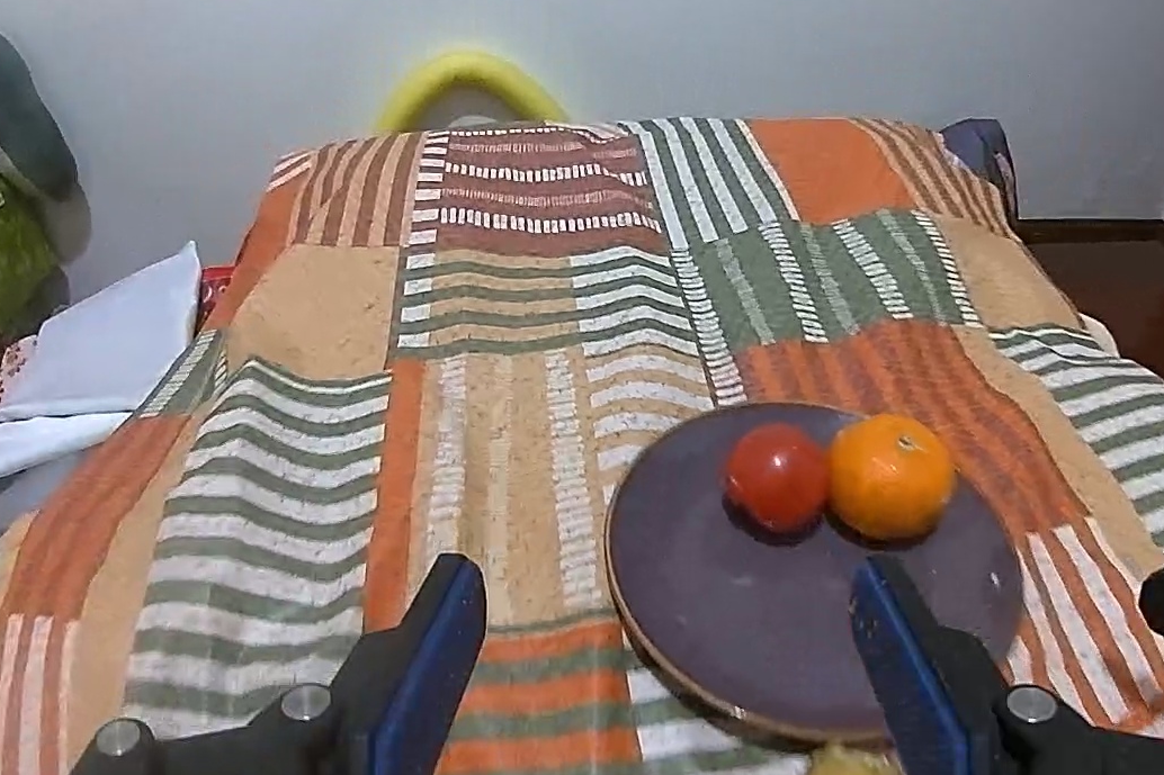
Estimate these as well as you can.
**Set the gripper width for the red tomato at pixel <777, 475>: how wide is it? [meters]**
Approx. 0.050 m

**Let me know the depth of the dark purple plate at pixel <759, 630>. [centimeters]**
Approx. 27.7 cm

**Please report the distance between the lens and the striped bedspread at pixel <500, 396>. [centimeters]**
Approx. 39.5 cm

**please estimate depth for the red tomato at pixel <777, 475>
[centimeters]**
Approx. 30.4 cm

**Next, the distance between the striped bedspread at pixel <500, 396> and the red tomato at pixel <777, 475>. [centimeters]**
Approx. 17.5 cm

